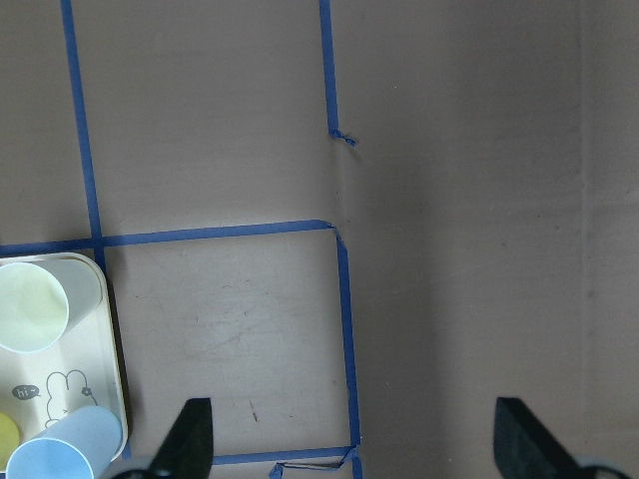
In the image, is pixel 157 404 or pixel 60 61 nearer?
pixel 60 61

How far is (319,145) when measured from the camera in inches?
17.40

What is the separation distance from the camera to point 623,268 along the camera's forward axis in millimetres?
457

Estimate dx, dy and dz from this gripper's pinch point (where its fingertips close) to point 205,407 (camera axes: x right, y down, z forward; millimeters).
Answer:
(-47, -8, -22)

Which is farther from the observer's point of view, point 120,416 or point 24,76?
point 120,416

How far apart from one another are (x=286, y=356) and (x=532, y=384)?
253 mm

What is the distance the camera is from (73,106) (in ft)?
1.43

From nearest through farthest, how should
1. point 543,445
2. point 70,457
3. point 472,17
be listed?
point 543,445, point 472,17, point 70,457

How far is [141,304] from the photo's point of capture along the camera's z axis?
0.46 m

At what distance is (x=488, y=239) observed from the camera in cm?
45.3

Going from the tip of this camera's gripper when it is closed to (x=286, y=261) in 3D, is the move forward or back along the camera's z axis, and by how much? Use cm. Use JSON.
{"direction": "forward", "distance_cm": 29.6}

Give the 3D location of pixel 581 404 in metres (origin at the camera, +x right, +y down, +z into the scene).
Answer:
(0.267, 0.168, 0.475)

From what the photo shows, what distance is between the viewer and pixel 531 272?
458mm

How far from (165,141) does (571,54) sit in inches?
15.40

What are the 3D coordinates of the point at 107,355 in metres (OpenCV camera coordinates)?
(-0.217, 0.116, 0.468)

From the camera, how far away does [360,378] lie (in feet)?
1.55

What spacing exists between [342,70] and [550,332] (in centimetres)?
33.0

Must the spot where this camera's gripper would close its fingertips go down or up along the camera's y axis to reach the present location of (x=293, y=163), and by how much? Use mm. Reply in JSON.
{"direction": "up", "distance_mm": 133}

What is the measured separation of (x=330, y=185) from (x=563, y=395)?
0.32m

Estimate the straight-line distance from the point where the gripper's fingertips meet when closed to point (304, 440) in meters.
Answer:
0.35

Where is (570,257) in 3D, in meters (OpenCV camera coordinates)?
(0.245, 0.016, 0.456)

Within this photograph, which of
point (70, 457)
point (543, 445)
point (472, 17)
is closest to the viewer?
point (543, 445)

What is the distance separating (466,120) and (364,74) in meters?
0.11

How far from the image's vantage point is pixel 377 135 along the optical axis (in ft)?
1.45

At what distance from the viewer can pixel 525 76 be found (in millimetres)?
434

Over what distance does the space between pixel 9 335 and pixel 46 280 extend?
2.80 inches

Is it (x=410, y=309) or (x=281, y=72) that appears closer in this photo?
(x=281, y=72)
